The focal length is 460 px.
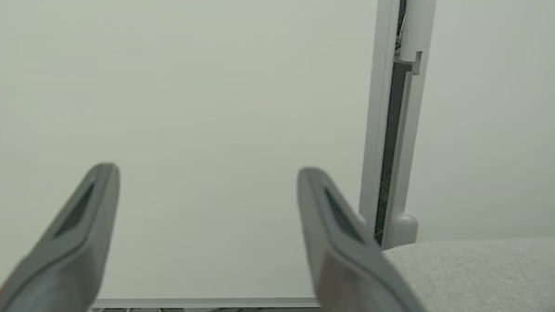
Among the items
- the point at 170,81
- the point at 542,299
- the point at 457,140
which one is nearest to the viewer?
the point at 542,299

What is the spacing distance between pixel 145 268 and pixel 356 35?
1.674 ft

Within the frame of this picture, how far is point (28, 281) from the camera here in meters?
0.070

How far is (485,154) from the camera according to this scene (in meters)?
0.752

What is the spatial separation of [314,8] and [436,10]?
0.170 m

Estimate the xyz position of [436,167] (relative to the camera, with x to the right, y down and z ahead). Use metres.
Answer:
(0.247, 0.018, 0.754)

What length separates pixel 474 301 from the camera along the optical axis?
0.393 meters

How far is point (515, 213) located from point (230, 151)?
0.481m

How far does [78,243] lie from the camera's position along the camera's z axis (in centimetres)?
7.9

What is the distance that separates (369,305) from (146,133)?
64.5 centimetres

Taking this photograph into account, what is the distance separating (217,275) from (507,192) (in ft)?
1.626

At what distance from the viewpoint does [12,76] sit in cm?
62.5

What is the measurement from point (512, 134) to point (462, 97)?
0.105 m

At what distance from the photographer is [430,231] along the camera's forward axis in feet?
2.610

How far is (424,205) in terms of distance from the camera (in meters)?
0.777

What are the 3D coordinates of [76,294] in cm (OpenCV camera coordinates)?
(-3.7, 2.6, 7.8)

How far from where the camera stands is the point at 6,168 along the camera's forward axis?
2.209 ft

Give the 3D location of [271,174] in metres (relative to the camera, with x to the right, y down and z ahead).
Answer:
(-0.013, 0.030, 0.727)

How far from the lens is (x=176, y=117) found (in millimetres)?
676

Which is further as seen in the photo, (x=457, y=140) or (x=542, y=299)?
(x=457, y=140)

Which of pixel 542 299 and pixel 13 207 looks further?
pixel 13 207

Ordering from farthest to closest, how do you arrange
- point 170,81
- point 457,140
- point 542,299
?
1. point 457,140
2. point 170,81
3. point 542,299
